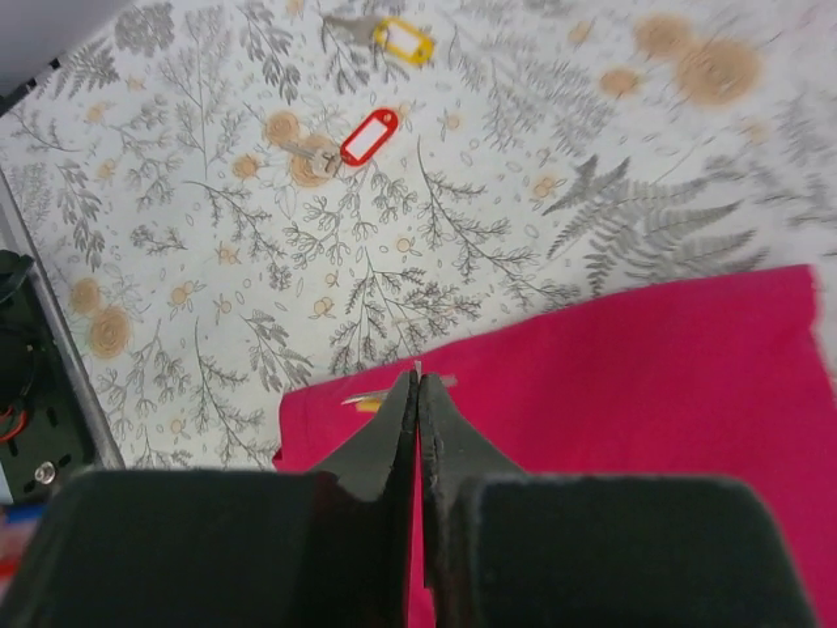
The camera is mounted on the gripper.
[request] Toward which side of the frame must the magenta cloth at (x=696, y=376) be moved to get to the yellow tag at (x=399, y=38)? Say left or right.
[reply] left
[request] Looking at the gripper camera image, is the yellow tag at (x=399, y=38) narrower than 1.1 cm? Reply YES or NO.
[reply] NO.
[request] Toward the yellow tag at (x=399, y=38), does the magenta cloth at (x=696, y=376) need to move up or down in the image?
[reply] up
